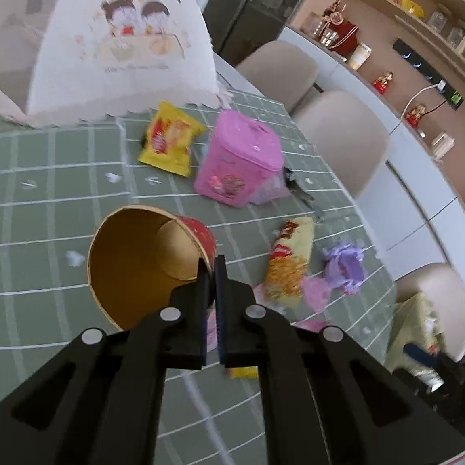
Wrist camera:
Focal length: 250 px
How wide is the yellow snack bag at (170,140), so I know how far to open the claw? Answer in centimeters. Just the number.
6.4
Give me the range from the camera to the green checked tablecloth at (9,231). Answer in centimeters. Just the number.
18.2
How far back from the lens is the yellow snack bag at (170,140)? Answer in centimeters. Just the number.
32.7
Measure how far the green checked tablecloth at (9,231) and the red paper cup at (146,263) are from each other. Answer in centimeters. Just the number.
16.0
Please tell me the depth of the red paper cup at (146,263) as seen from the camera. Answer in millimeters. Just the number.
143
